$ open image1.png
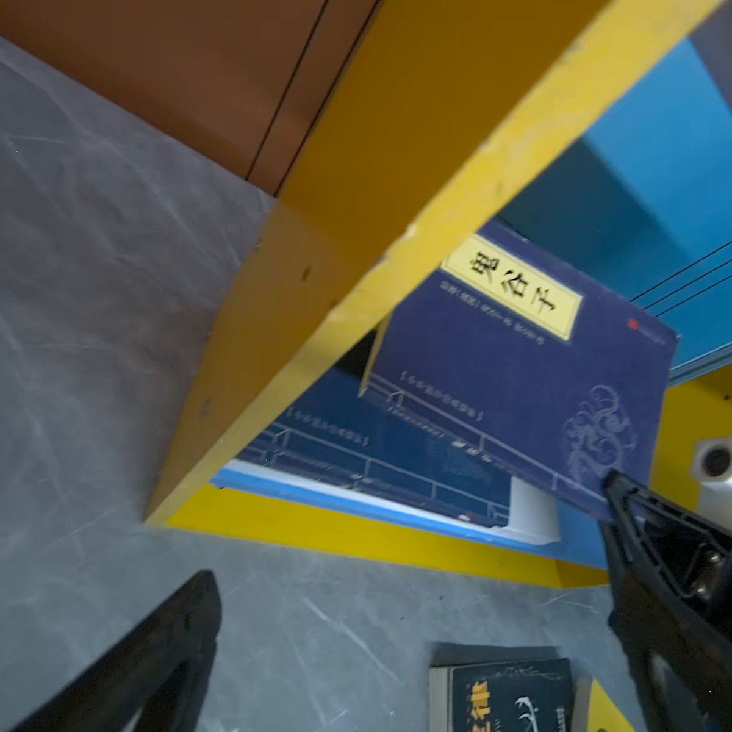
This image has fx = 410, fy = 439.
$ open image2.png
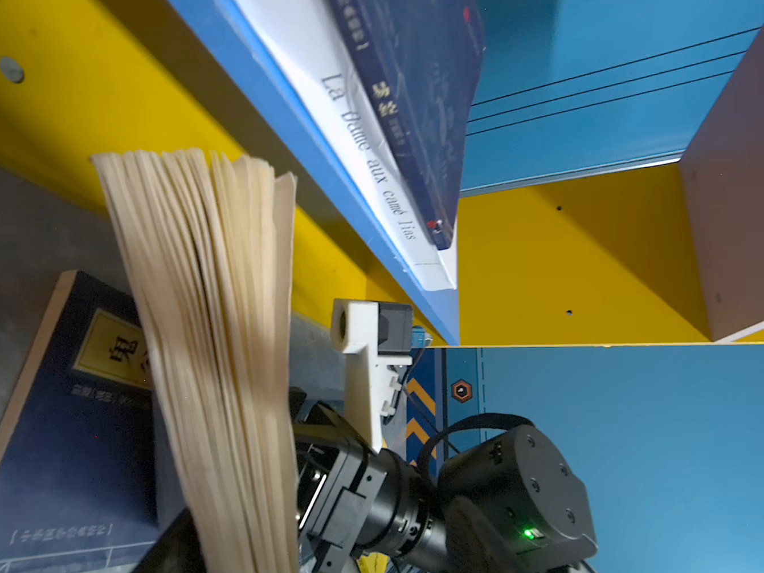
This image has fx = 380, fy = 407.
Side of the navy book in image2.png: left.
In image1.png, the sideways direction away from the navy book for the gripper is left.
